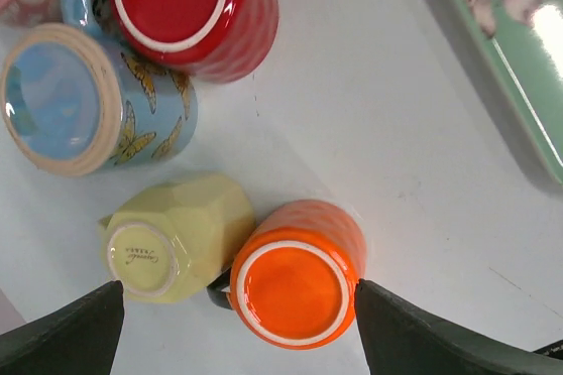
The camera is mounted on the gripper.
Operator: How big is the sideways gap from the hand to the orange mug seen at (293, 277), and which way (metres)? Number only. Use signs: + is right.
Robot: 0.032
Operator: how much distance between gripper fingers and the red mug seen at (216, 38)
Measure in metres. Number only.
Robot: 0.148
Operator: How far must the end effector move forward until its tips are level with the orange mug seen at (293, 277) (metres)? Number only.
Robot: 0.054
